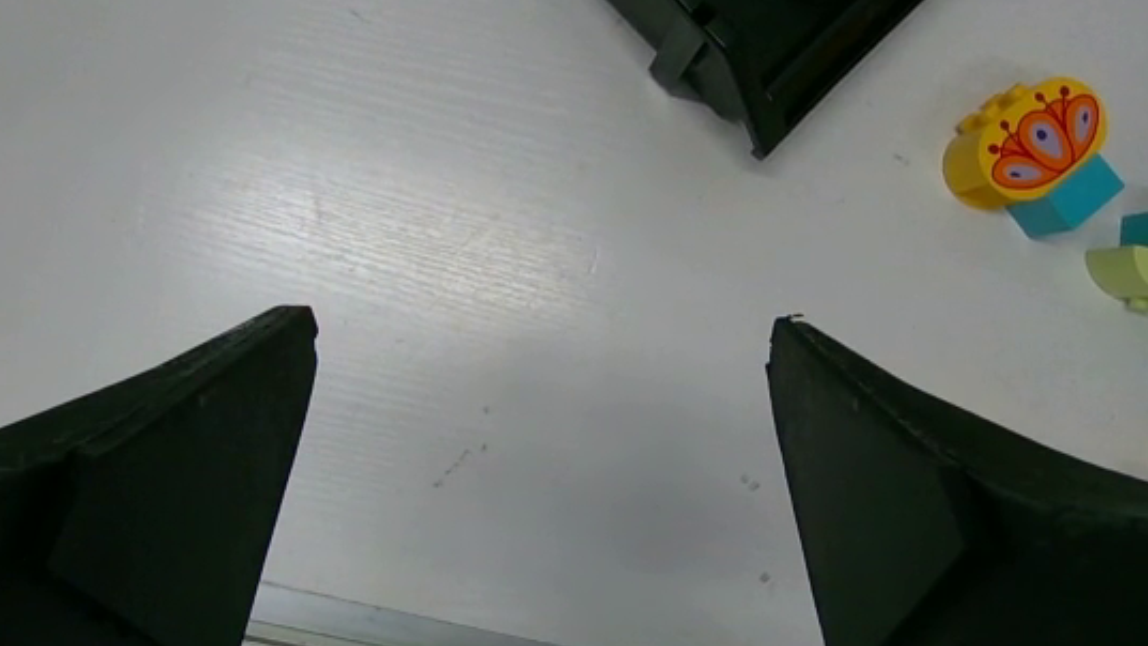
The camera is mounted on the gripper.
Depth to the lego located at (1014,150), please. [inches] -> The distance from the camera to the lego located at (1014,150) is 13.9in.
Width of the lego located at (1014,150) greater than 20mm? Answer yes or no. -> Yes
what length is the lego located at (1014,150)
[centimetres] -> From one end to the other, the lego located at (1014,150) is roughly 6.9cm.
